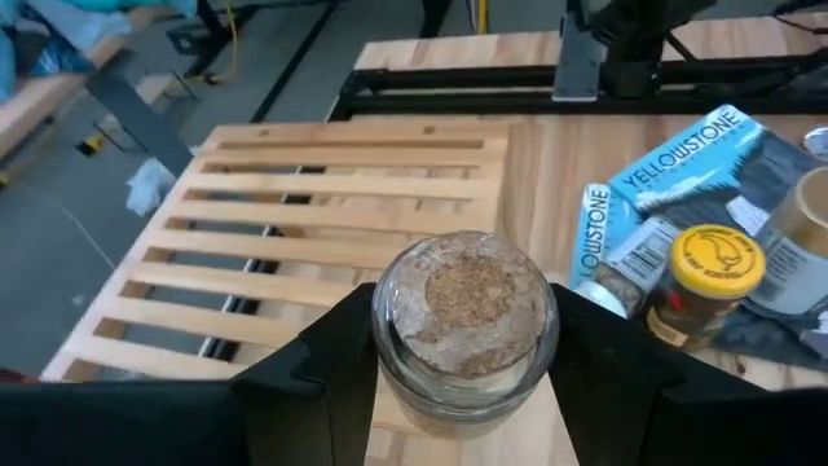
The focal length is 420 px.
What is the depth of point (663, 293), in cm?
29.0
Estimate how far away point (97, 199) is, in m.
2.075
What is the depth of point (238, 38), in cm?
278.8
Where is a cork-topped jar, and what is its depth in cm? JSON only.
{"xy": [467, 322], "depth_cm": 9.0}
